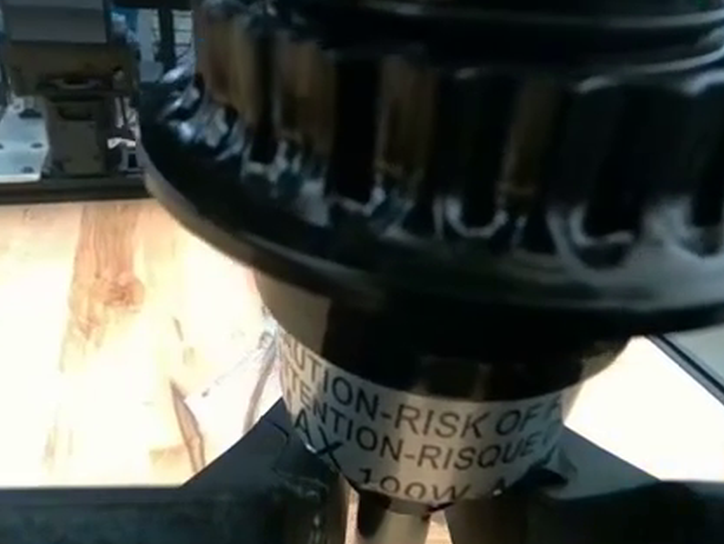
Measured from the camera, the spot at (467, 225) is 4.5 centimetres away.
In camera coordinates, the spot at (198, 258) has a depth of 36.7 centimetres.
The spot at (523, 464) appears at a camera distance of 6.1 centimetres.
The segment joining the spot at (523, 464) and the spot at (105, 317) has a length of 29.7 centimetres.
Relative to the camera, the spot at (686, 291) sits at a depth of 4.2 centimetres.
In this photo, of the spot at (622, 414) and the spot at (174, 280), the one closer to the camera is the spot at (622, 414).
From the lens, the spot at (105, 317) is about 31.0 centimetres away.
